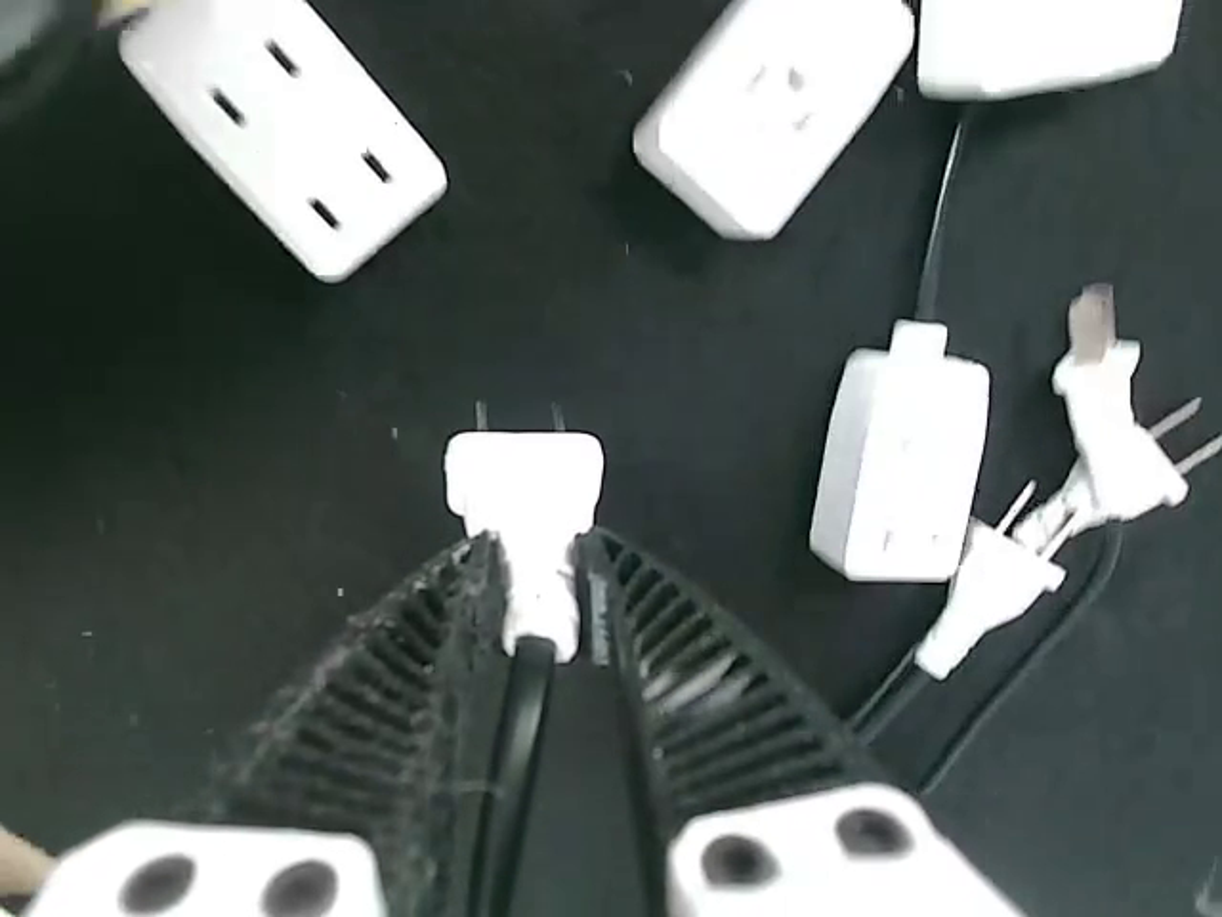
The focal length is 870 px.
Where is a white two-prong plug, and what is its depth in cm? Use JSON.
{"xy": [524, 486], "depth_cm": 13.4}
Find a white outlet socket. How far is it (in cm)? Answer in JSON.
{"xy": [287, 134], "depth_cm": 14.5}
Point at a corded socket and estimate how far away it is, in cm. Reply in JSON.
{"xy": [898, 469], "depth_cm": 19.0}
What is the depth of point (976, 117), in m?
0.185
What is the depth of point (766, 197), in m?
0.160
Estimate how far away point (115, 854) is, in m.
0.071
